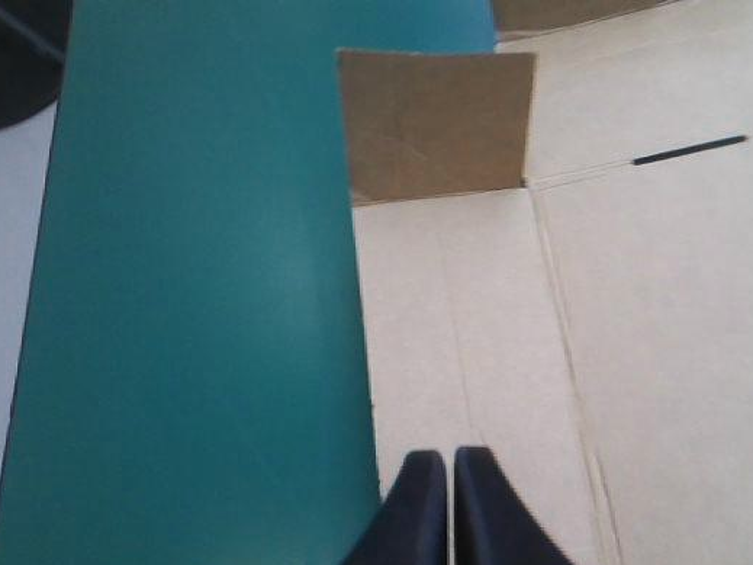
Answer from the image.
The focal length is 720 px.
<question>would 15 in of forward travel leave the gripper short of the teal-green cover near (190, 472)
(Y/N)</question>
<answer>N</answer>
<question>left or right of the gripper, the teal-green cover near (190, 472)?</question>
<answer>Left</answer>
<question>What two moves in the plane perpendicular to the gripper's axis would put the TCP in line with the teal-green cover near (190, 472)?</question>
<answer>Left: 5.3 in, down: 5.8 in</answer>
